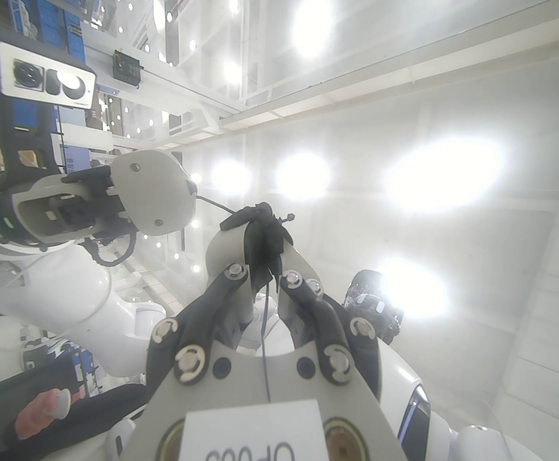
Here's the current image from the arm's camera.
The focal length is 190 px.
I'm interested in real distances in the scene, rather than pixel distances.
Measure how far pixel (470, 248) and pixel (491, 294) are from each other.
0.87 meters
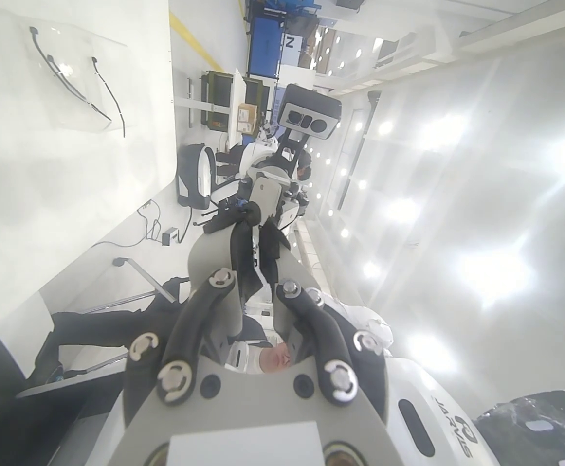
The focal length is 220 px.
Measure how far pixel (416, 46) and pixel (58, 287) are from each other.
6.44 meters
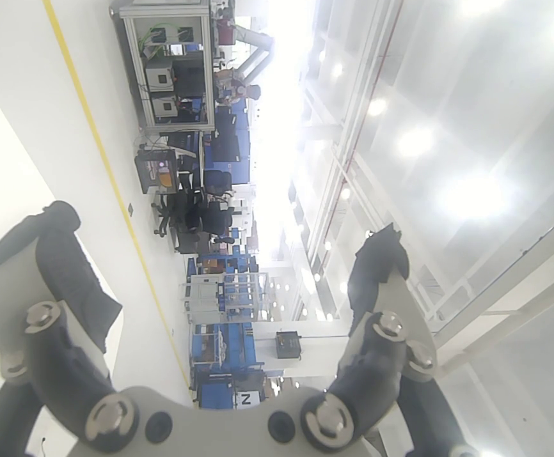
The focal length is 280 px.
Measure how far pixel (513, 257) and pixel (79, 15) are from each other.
5.12 meters
